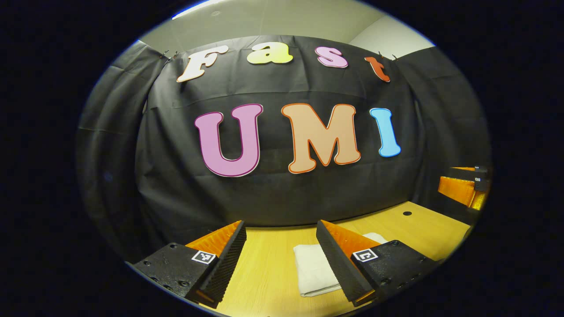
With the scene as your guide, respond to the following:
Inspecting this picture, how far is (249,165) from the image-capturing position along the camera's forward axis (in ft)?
1.808

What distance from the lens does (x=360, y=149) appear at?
0.567 m

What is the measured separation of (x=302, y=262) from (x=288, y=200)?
1.002 feet

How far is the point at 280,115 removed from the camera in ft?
1.800

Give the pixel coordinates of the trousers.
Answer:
(315, 268)

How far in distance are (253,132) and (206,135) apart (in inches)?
8.36

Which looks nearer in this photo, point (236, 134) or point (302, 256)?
point (302, 256)

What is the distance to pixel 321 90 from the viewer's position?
560 millimetres

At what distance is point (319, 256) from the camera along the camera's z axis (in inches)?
14.58

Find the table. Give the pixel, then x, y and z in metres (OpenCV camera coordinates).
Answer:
(273, 264), at (-0.029, 0.404, 0.363)

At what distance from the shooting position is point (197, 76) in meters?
0.537

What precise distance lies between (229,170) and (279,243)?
413 millimetres

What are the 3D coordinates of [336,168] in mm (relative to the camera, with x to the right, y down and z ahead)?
(234, 34, 571)

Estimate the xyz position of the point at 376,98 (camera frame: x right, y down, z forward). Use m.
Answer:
(0.521, -0.395, 0.577)

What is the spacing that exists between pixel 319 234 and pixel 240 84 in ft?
2.240

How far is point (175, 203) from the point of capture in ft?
1.818

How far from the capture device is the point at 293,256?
0.404 meters

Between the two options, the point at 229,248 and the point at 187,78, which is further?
the point at 187,78
